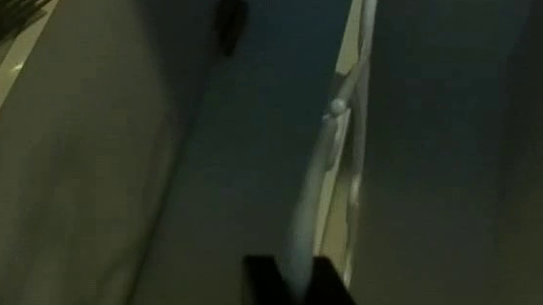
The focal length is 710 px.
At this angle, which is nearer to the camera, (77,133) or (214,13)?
(77,133)

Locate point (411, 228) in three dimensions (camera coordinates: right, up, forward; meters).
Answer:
(0.159, -0.089, 0.850)

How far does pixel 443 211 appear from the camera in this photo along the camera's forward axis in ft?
2.83

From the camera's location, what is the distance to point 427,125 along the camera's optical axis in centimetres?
93.5

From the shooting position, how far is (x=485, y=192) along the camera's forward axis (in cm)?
87.9

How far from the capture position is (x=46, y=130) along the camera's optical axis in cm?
44.7

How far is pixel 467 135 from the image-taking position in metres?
0.93

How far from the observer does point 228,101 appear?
0.93 meters

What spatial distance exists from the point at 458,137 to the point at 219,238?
328 millimetres

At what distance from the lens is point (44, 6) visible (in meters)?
0.42

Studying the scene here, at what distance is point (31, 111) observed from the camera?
41.8 cm

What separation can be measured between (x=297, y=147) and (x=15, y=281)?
0.50 m

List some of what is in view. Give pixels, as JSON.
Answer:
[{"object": "white hanger", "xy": [338, 107]}]

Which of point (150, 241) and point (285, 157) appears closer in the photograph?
point (150, 241)

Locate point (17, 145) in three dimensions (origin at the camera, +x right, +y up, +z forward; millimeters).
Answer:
(-151, 5, 408)

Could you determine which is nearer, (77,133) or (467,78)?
(77,133)

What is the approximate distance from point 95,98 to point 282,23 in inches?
20.02

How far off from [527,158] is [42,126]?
51.1cm
